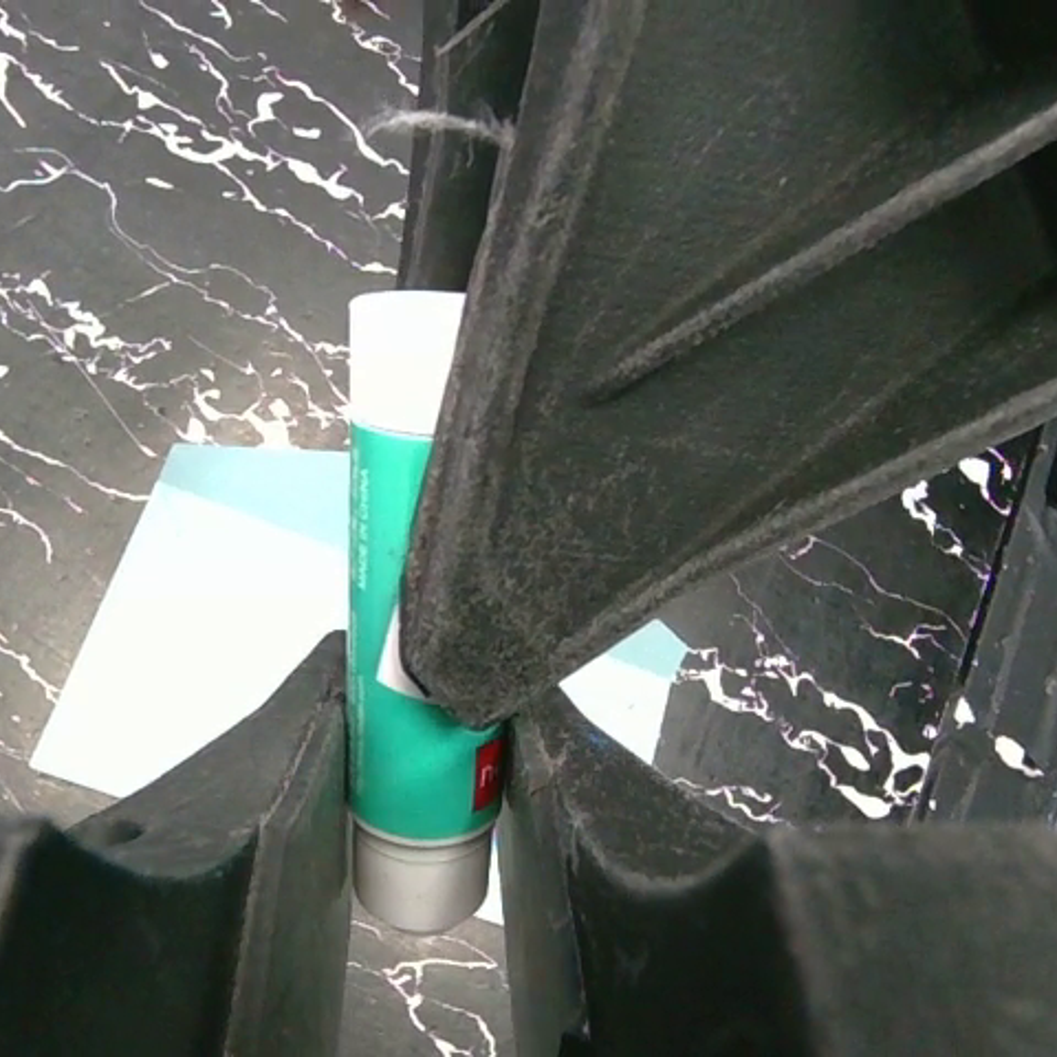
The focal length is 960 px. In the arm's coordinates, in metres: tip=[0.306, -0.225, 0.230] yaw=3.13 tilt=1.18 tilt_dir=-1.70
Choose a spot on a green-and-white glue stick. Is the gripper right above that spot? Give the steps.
Green-and-white glue stick: at (428, 760)
Where the gripper would land: (425, 650)
Gap right in the picture ≈ -0.011 m
Gap up in the picture ≈ -0.019 m
Picture right, in the arm's axes = (cos(yaw), sin(yaw)) = (cos(3.13), sin(3.13)) = (-1.000, 0.012)
Picture up, in the arm's axes = (-sin(yaw), cos(yaw)) = (-0.012, -1.000)
Move = gap right × picture right + gap up × picture up = -0.011 × (-1.000, 0.012) + (-0.019) × (-0.012, -1.000) = (0.011, 0.019) m
Target = tip + move = (0.306, -0.225) + (0.011, 0.019) = (0.317, -0.206) m
Distance to move = √(0.011² + 0.019²) = 0.022 m
Lined up (within 0.02 m)? 0.022 ≥ 0.02, so no
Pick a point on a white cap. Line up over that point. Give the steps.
White cap: at (401, 320)
Where the gripper would land: (425, 650)
Gap right in the picture ≈ -0.019 m
Gap up in the picture ≈ 0.022 m
Picture right, in the arm's axes = (cos(yaw), sin(yaw)) = (cos(3.13), sin(3.13)) = (-1.000, 0.012)
Picture up, in the arm's axes = (-sin(yaw), cos(yaw)) = (-0.012, -1.000)
Move = gap right × picture right + gap up × picture up = -0.019 × (-1.000, 0.012) + 0.022 × (-0.012, -1.000) = (0.019, -0.022) m
Target = tip + move = (0.306, -0.225) + (0.019, -0.022) = (0.325, -0.247) m
Distance to move = √(0.019² + (-0.022)²) = 0.029 m
Lined up before moving (within 0.02 m)? 0.029 ≥ 0.02, so no
